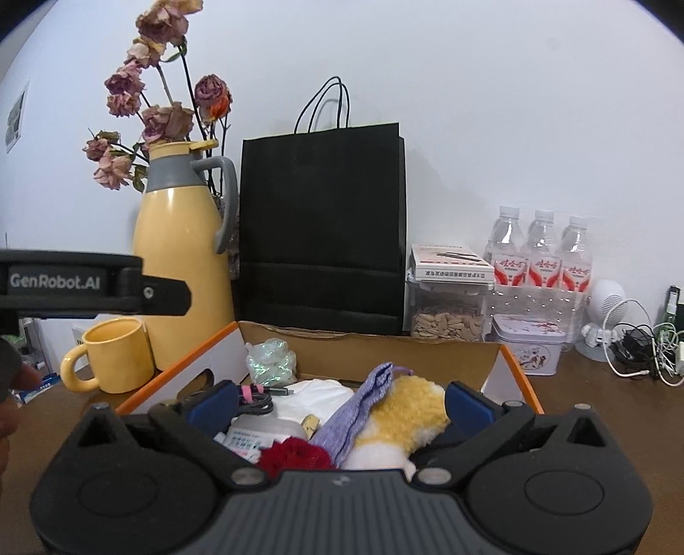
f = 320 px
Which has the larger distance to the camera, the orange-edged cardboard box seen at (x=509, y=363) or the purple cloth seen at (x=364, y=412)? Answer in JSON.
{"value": "orange-edged cardboard box"}
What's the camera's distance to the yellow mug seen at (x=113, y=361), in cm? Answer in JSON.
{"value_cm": 32.2}
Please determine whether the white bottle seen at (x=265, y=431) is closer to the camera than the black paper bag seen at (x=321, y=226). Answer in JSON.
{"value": true}
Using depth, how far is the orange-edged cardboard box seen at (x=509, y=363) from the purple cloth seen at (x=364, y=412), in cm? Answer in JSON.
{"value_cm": 17.4}
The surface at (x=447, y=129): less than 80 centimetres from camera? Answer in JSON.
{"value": true}
